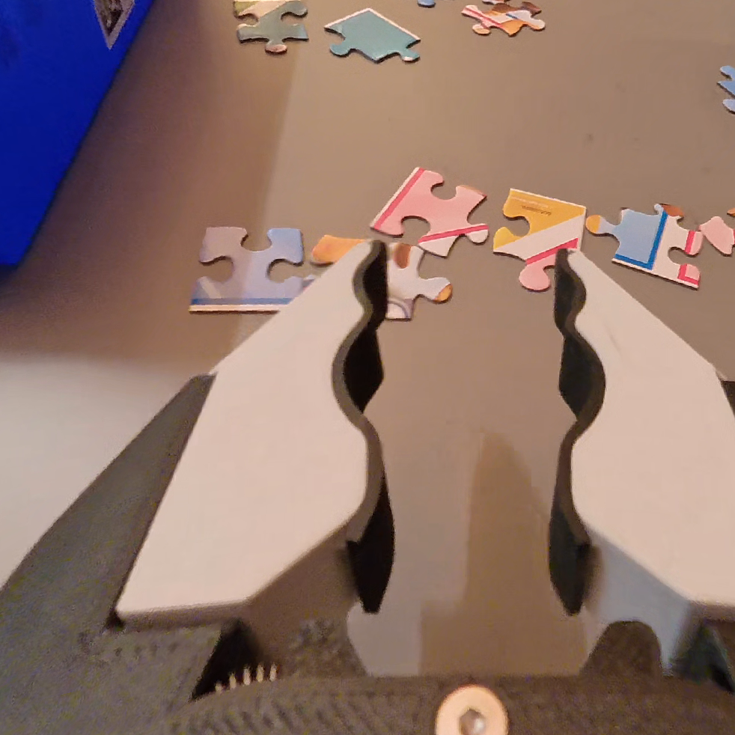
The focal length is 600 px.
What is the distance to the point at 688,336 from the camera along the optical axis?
205 millimetres

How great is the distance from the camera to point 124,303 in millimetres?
221

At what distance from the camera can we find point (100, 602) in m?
0.072

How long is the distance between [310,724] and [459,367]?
0.156 m

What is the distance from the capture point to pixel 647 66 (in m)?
0.295

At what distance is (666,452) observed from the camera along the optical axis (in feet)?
0.249

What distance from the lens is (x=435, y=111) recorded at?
275mm

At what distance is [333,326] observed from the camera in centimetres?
10.8

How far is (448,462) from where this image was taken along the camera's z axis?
0.186 metres

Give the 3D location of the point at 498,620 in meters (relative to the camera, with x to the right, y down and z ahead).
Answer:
(0.037, 0.066, 0.163)

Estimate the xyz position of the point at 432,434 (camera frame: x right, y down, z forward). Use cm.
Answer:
(2.3, 2.0, 19.1)

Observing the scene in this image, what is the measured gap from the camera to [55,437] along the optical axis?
0.197 metres

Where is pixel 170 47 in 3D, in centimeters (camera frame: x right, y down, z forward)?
(-8.9, -15.5, 29.9)
